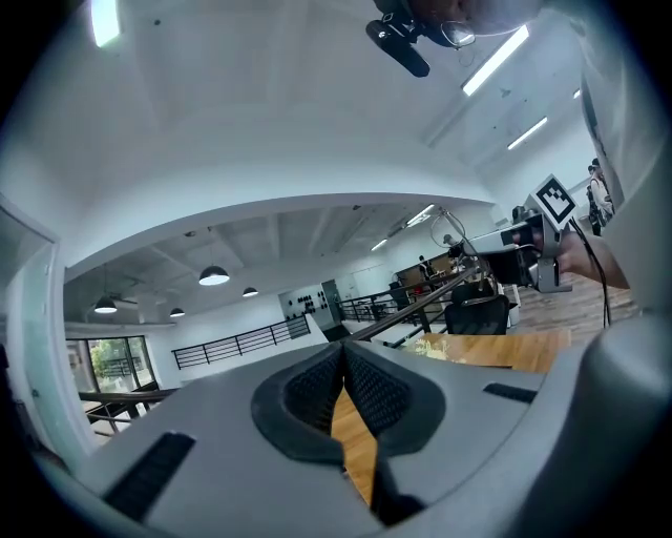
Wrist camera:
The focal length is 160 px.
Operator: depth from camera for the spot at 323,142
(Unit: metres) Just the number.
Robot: 1.57
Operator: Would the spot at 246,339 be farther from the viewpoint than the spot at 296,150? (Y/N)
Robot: Y
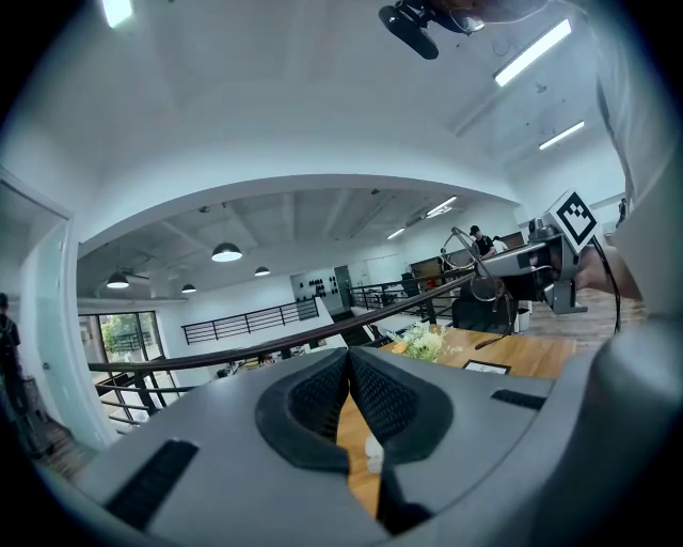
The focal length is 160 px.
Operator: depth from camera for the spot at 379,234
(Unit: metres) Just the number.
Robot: 7.57
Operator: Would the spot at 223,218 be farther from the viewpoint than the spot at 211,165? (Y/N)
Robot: Y
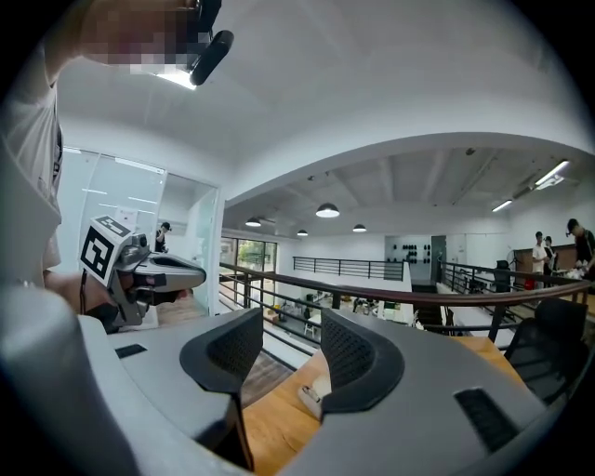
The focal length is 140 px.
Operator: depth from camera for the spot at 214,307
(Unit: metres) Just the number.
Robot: 2.19
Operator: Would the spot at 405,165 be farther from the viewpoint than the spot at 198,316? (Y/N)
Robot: Y
